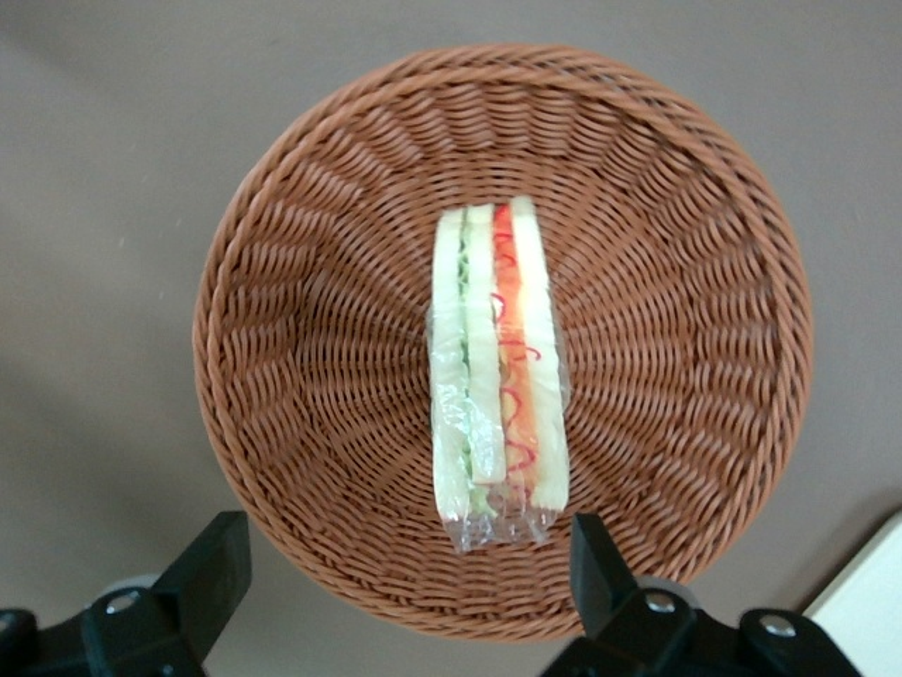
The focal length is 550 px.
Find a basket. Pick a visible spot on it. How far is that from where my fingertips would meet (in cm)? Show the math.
Where the fingertips would meet: at (414, 521), depth ≈ 16.3 cm
Basket: at (681, 292), depth ≈ 29.1 cm
Ahead = object depth - fingertip depth = 29.1 - 16.3 = 12.8 cm
Right of the fingertips ≈ 13.3 cm
Down from the fingertips ≈ -8.1 cm
Distance = √(ahead² + right² + down²) = √(12.8² + 13.3² + (-8.1)²) = 20.2 cm
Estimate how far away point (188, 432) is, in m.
0.332
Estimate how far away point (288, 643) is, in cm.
36.0
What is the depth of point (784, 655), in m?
0.088
